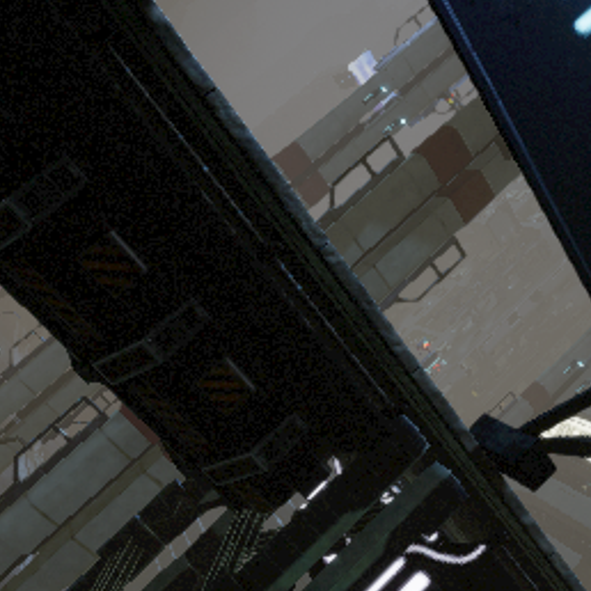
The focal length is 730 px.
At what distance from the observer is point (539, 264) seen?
66190mm

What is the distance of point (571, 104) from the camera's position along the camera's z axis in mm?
4231

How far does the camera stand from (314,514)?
23.6 feet

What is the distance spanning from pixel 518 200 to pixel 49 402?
2275 inches

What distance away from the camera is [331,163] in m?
28.3

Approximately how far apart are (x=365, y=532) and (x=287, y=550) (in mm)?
998

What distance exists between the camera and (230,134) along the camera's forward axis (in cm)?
507

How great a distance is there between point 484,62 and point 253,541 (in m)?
5.60

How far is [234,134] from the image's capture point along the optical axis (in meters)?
5.07

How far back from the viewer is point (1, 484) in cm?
3899

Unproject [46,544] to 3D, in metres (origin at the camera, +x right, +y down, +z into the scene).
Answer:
(-5.39, 5.60, 16.54)

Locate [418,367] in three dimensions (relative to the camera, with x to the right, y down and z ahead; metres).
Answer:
(1.00, 0.60, 5.75)

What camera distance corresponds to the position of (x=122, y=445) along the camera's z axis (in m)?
16.1

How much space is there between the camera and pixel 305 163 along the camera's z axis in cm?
2793

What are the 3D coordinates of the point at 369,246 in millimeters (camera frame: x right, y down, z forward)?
(1850, -1057, 17397)

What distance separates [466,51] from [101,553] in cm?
767

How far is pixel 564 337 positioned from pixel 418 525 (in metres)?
63.3

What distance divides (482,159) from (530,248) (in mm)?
49402
